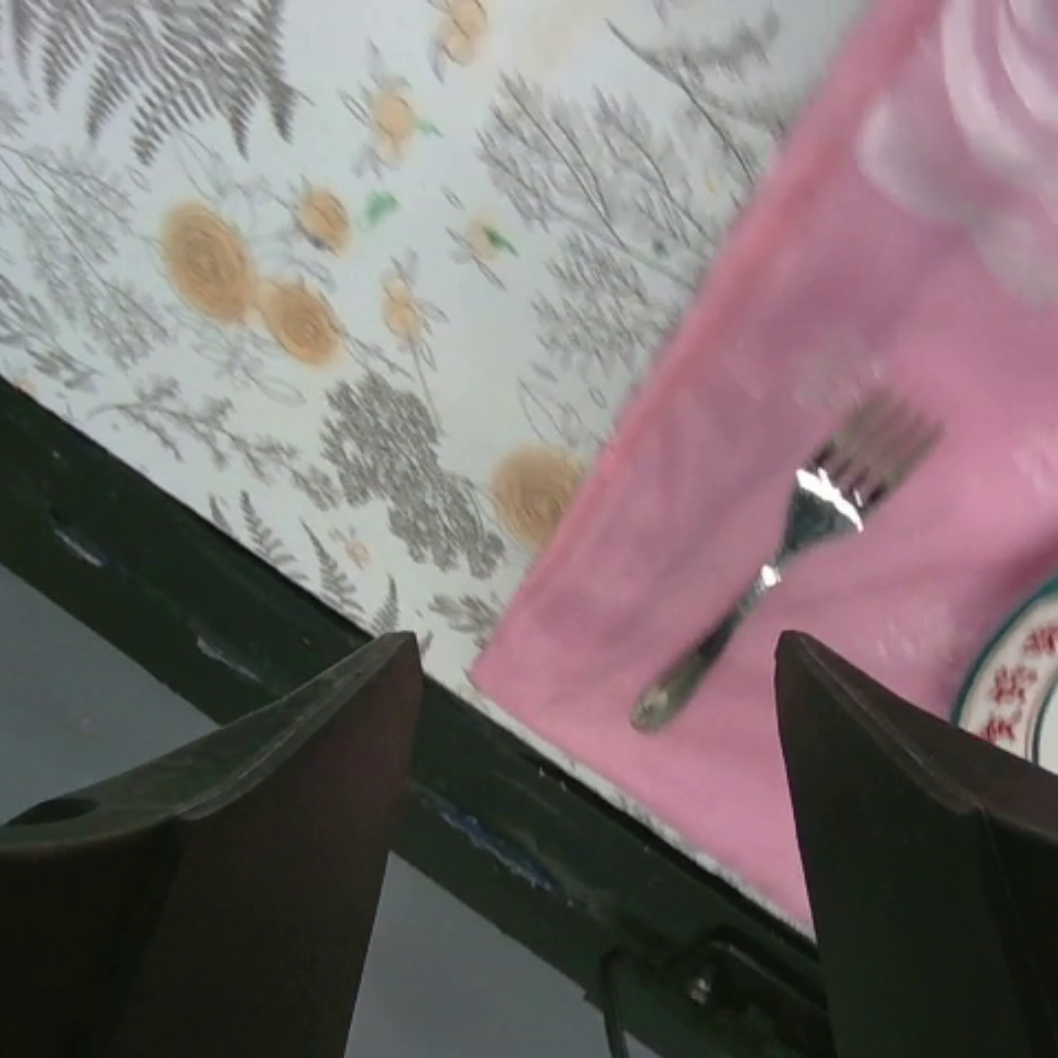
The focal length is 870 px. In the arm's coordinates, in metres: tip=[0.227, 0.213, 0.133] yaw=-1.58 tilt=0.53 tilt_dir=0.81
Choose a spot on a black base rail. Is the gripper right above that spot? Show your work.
Black base rail: at (448, 816)
Where the gripper would land: (760, 421)
Offset right in the image: about -0.133 m
Offset up in the image: about -0.223 m
Image right, in the arm's axes = (cos(yaw), sin(yaw)) = (cos(-1.58), sin(-1.58)) = (-0.009, -1.000)
Image up, in the arm's axes = (-sin(yaw), cos(yaw)) = (1.000, -0.009)
Move = offset right * image right + offset up * image up = -0.133 * (-0.009, -1.000) + (-0.223) * (1.000, -0.009) = (-0.222, 0.135) m
Target = tip + move = (0.227, 0.213) + (-0.222, 0.135) = (0.005, 0.348) m
Length of the move = sqrt((-0.222)^2 + 0.135^2) = 0.260 m
Lined up (within 0.02 m)? 0.260 >= 0.02, so no
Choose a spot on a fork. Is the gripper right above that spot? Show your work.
Fork: at (772, 569)
Where the gripper would land: (760, 421)
Offset right in the image: about 0.006 m
Offset up in the image: about -0.049 m
Image right, in the arm's axes = (cos(yaw), sin(yaw)) = (cos(-1.58), sin(-1.58)) = (-0.009, -1.000)
Image up, in the arm's axes = (-sin(yaw), cos(yaw)) = (1.000, -0.009)
Move = offset right * image right + offset up * image up = 0.006 * (-0.009, -1.000) + (-0.049) * (1.000, -0.009) = (-0.049, -0.006) m
Target = tip + move = (0.227, 0.213) + (-0.049, -0.006) = (0.178, 0.207) m
Length of the move = sqrt((-0.049)^2 + (-0.006)^2) = 0.049 m
Lined up (within 0.02 m)? 0.049 >= 0.02, so no
